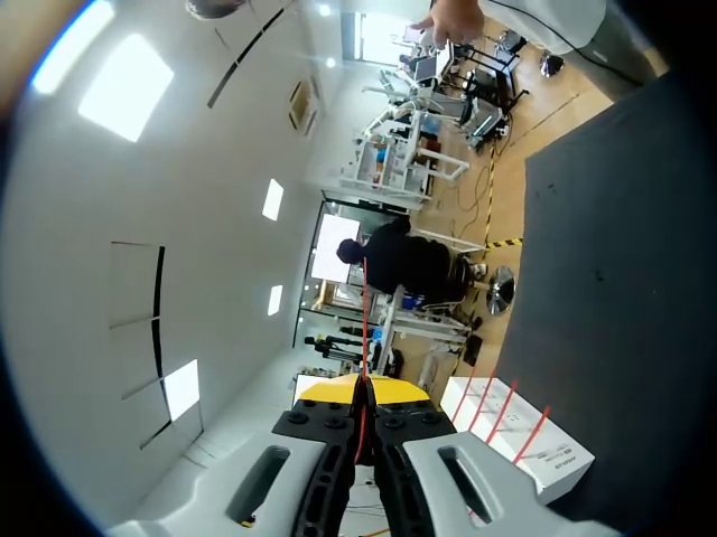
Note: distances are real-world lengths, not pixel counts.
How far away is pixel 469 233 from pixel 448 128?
2.562m

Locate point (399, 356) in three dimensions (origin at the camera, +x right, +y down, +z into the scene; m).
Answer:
(0.597, 1.410, 3.835)

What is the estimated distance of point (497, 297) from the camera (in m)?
1.529

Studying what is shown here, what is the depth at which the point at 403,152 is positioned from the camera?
4.175 meters

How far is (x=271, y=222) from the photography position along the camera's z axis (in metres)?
3.532

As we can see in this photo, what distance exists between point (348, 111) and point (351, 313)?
4.823 metres

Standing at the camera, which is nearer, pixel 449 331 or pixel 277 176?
pixel 449 331

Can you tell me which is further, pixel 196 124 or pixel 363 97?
pixel 363 97

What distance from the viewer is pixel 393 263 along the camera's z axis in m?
1.546

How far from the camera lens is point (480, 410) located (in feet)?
0.830

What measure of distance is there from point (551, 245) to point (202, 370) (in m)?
3.181

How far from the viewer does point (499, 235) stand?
1.701m

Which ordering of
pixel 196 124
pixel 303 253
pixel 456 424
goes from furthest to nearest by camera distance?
1. pixel 303 253
2. pixel 196 124
3. pixel 456 424

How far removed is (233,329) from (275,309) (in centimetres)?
153.5

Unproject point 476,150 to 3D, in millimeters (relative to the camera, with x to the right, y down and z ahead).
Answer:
(1315, -1446, 2272)

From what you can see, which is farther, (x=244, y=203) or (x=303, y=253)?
(x=303, y=253)

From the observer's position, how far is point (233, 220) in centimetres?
243.9

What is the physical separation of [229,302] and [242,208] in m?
1.229

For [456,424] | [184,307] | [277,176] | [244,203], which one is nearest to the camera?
[456,424]

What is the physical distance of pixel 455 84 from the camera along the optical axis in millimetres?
3036

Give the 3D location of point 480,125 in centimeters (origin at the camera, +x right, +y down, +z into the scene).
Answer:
(114.1, -146.0, 179.1)

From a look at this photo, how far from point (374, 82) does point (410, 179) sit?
2.617 metres

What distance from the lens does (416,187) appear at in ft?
14.324
